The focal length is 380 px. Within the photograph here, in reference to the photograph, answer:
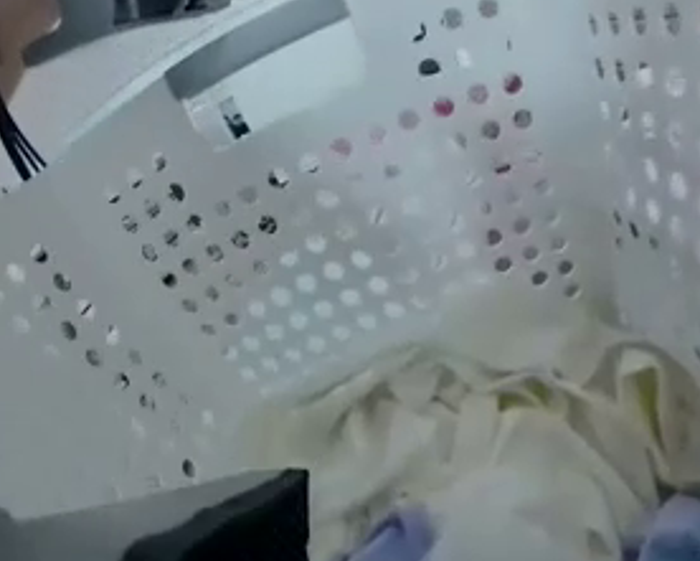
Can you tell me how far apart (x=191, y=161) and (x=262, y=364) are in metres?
0.113

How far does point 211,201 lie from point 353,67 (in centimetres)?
9.0

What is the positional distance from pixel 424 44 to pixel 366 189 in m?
0.067

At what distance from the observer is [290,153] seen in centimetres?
17.8

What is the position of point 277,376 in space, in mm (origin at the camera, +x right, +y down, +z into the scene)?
(-43, 55, 235)

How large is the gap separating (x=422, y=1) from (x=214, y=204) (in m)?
0.128

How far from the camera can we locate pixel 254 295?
21.3cm

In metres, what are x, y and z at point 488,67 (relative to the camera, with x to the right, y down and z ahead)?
(0.051, -0.091, 0.143)

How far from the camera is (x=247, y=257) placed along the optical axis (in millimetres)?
204

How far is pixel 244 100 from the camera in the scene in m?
0.172

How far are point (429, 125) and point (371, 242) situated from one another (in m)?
0.061

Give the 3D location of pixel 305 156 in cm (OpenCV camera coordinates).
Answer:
(-2.1, -5.4, 17.7)

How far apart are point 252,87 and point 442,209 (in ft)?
0.329

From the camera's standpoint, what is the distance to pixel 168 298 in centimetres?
21.6

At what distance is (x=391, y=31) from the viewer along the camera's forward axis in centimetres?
14.6

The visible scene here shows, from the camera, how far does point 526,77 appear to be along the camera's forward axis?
140 mm

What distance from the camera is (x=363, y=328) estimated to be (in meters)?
0.214

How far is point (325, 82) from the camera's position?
0.163 meters
